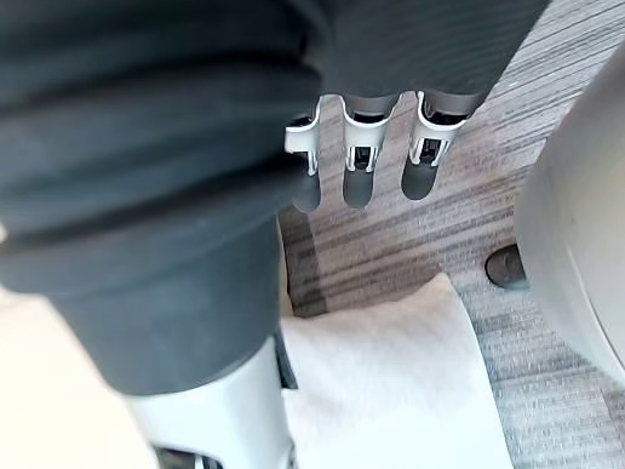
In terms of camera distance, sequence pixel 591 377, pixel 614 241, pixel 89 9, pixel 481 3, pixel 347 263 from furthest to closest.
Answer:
1. pixel 347 263
2. pixel 591 377
3. pixel 614 241
4. pixel 481 3
5. pixel 89 9

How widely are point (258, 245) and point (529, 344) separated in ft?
1.798

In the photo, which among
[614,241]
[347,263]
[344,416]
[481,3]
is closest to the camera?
[481,3]

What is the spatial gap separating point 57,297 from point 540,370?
57.8 cm

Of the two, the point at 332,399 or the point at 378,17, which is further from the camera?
the point at 332,399

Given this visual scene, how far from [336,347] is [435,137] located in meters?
0.291

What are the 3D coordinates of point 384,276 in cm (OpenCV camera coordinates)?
(11.9, 7.0, 59.3)

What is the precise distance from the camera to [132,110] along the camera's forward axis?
4.4cm

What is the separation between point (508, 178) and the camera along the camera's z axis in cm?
51.4

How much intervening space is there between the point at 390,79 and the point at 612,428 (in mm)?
578

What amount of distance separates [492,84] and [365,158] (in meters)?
0.076

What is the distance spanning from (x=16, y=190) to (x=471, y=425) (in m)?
0.482

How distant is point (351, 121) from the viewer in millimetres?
144

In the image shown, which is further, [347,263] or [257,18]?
[347,263]

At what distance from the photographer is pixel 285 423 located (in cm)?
8.2

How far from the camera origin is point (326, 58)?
6.8 centimetres

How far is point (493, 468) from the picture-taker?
0.411 m

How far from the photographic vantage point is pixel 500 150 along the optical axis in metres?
0.518

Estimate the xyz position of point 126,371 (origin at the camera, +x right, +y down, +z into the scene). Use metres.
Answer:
(-0.031, 0.023, 0.063)

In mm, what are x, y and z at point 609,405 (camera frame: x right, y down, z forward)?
(376, 216, 444)

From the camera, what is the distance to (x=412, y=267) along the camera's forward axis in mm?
574

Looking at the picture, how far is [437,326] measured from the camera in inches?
18.42

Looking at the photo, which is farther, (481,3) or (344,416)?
(344,416)
